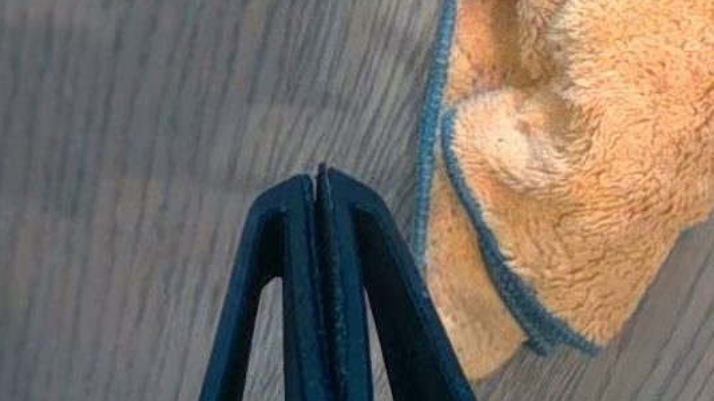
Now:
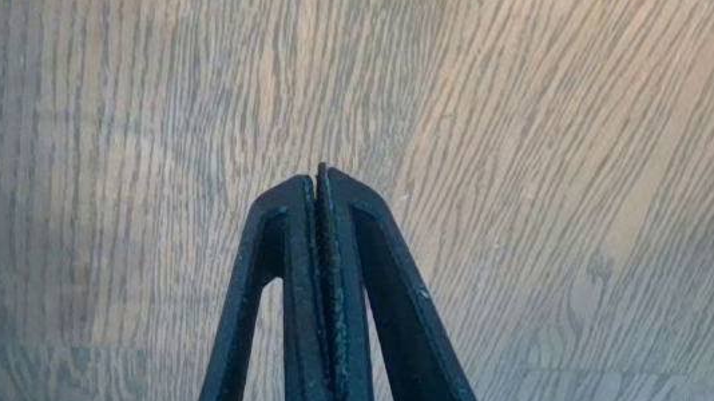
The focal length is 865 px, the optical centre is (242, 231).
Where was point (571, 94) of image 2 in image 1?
out of view
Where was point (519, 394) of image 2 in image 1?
out of view
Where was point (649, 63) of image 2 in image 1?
out of view
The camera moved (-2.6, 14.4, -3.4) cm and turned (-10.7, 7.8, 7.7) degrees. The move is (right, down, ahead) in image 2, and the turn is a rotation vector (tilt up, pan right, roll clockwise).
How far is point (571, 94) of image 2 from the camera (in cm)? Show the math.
Match in image 1: out of view, so can't triangulate
Estimated depth: about 44.5 cm
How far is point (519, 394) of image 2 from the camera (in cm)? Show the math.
Match in image 1: out of view, so can't triangulate
Estimated depth: about 59.1 cm
